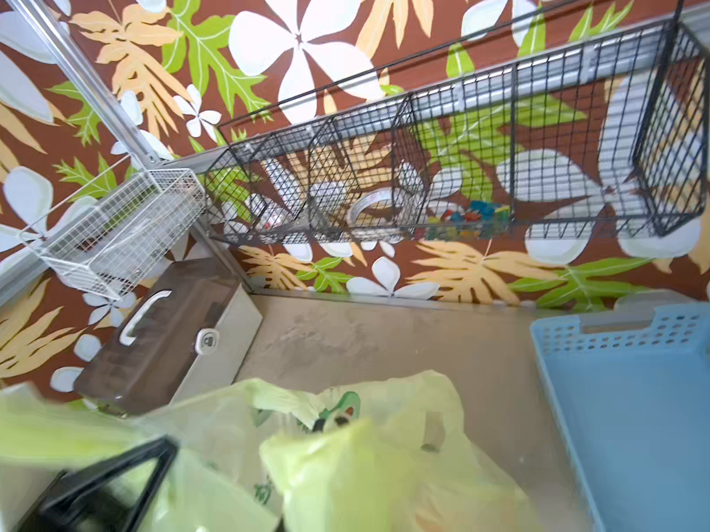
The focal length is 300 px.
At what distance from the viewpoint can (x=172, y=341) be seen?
536 mm

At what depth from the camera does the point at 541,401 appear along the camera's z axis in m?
0.47

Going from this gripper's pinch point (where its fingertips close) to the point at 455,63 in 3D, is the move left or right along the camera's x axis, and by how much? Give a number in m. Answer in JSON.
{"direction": "right", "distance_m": 0.124}

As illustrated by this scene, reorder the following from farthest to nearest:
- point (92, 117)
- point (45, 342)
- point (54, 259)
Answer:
point (92, 117)
point (45, 342)
point (54, 259)

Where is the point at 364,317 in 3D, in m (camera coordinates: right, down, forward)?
(0.019, 0.108, 0.685)

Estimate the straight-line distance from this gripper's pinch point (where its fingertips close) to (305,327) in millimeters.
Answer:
643

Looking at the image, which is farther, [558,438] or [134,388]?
[134,388]

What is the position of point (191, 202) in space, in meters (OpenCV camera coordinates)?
(-0.340, -0.123, 0.585)

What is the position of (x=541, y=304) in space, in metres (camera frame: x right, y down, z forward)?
(0.343, 0.067, 0.592)

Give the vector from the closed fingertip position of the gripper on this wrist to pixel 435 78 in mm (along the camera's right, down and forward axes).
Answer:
(106, -267, 285)

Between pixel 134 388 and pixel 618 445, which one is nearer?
pixel 618 445

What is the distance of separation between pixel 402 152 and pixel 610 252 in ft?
1.10

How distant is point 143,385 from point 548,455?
0.62m

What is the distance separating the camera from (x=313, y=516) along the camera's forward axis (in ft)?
0.20

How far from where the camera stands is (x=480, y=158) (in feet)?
1.43

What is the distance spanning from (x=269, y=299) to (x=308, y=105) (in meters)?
0.53

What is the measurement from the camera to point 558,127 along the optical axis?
381mm

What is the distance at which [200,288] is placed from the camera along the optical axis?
1.970 feet

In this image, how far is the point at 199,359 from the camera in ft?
1.89

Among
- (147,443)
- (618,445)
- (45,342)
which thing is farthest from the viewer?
(45,342)

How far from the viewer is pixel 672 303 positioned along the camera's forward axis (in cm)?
49.2

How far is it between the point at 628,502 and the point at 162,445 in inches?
19.71

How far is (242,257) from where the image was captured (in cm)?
83.9

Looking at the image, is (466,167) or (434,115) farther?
(466,167)

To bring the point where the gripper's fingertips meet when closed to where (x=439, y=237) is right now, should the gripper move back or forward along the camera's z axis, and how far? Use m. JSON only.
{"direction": "forward", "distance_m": 0.273}

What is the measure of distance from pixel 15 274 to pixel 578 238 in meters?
0.90

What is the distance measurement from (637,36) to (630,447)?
16.84 inches
